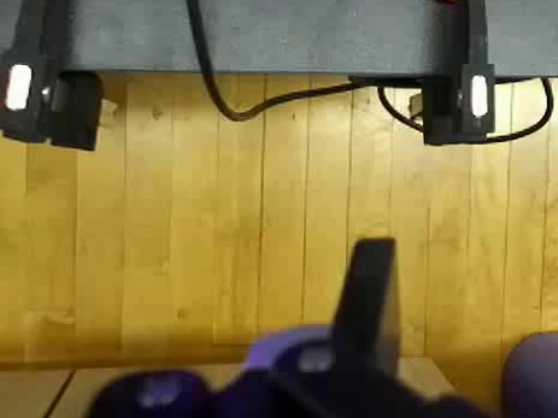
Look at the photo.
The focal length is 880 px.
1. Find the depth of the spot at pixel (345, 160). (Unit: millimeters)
1218 mm.
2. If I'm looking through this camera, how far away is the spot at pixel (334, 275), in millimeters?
1231 mm.
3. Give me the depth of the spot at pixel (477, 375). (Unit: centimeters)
125.3 cm.
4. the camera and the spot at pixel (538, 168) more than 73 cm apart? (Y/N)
Y.
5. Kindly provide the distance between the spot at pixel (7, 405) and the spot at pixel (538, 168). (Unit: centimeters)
73.2 cm.
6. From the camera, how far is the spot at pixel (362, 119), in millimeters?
1215 mm.
